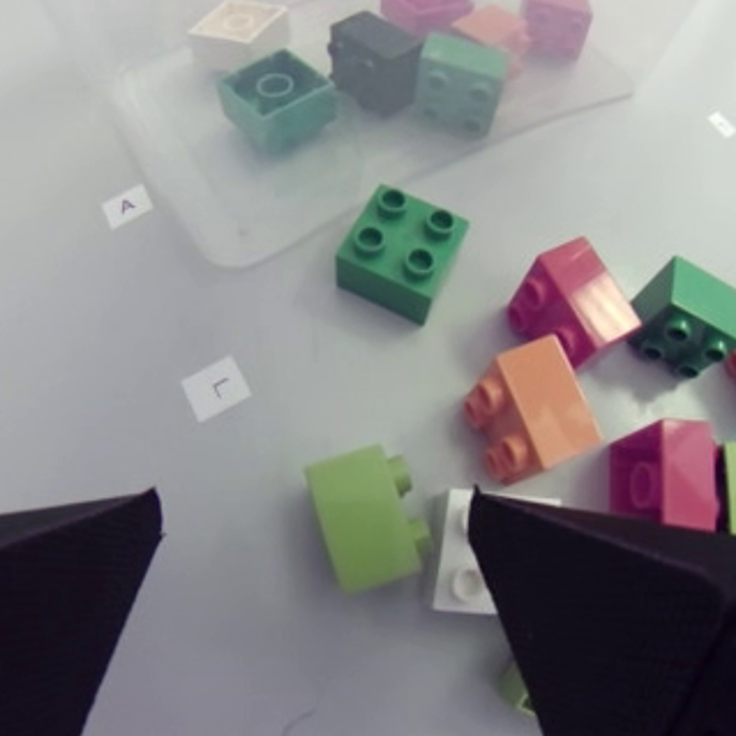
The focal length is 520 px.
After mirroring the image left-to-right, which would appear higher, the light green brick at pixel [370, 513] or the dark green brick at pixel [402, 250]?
the dark green brick

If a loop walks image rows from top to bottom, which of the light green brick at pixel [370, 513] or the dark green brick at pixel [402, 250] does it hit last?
the light green brick

